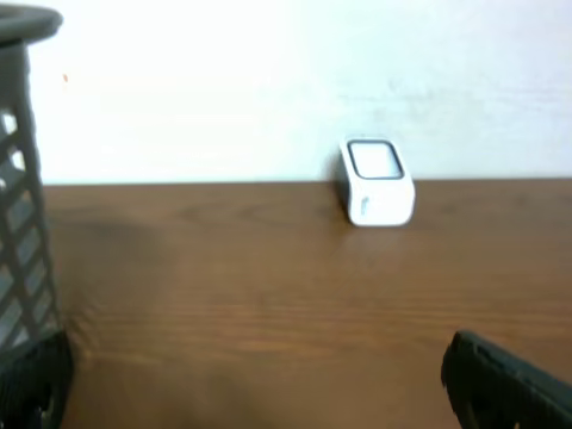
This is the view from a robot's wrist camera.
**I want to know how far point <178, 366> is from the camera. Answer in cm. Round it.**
33 centimeters

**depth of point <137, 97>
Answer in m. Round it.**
0.53 meters

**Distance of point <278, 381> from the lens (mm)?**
329 millimeters

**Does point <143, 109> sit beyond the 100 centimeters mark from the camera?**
No

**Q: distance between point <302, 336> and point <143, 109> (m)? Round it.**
0.38 meters

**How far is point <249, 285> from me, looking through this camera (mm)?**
424 millimeters

